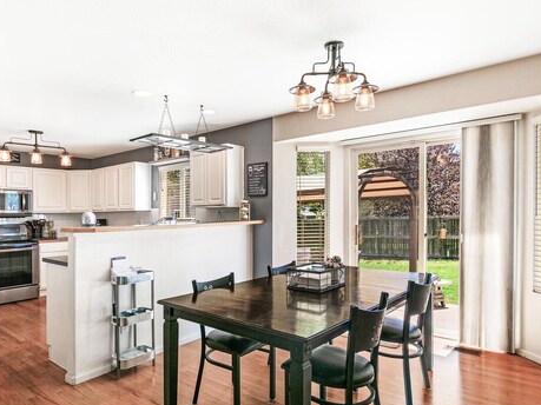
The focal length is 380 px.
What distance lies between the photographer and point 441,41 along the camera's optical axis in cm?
278

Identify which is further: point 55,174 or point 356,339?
point 55,174

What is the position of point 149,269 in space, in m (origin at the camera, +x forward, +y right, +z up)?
(3.45, -1.16, -0.63)

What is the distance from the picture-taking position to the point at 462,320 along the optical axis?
3946 millimetres

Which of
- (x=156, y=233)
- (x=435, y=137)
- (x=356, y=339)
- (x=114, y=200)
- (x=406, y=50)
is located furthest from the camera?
(x=114, y=200)

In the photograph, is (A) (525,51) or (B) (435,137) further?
(B) (435,137)

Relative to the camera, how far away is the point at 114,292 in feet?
10.2

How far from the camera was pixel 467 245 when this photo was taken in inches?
155

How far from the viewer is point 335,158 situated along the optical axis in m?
4.71

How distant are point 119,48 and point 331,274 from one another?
2230 mm

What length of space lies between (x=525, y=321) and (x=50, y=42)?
15.1 ft

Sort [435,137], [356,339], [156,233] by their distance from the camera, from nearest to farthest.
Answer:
[356,339]
[156,233]
[435,137]

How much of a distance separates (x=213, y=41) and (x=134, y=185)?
4052 millimetres

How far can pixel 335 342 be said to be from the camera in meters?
3.90

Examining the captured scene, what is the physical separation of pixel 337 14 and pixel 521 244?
282 cm

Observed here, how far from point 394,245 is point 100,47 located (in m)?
3.71

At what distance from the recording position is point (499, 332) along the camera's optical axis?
149 inches

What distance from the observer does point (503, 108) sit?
348cm

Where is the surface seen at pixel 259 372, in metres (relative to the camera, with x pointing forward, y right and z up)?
(3.15, -0.10, -1.45)

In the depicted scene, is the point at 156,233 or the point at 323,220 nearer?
the point at 156,233

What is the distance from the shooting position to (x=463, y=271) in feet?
13.0

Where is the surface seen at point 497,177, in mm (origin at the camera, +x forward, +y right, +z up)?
(3791, 2123, 234)

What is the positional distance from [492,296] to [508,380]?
859mm
